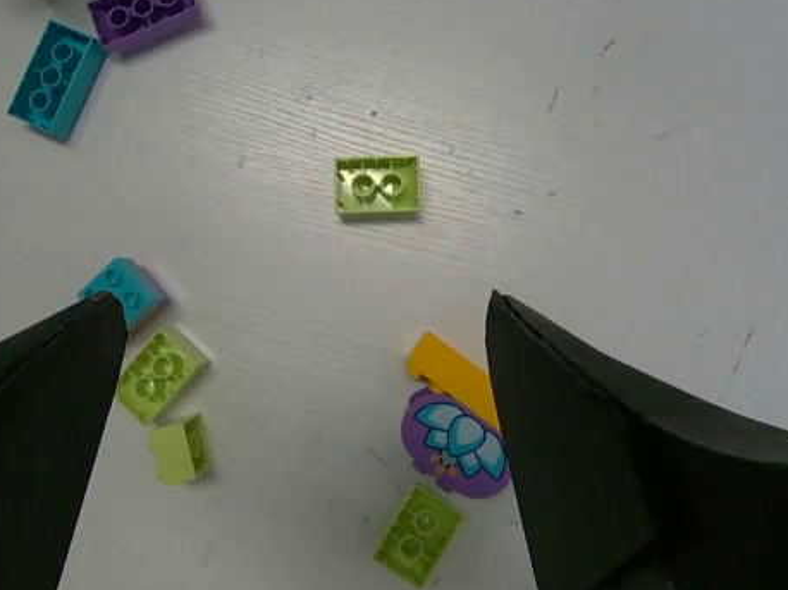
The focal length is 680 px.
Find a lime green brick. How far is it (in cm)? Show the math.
Location: (425, 523)
Edge pixels: (398, 571), (441, 497)
Size in the image = √((441 - 398)² + (571 - 497)²) = 86 px
True size ≈ 4.7 cm
Depth = focal length × true size / size in the image = 680 × 4.7 / 86 = 37.2 cm
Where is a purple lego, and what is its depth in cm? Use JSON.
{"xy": [153, 9], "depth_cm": 40.0}
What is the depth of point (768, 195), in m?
0.372
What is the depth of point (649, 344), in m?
0.373
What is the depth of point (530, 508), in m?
0.117
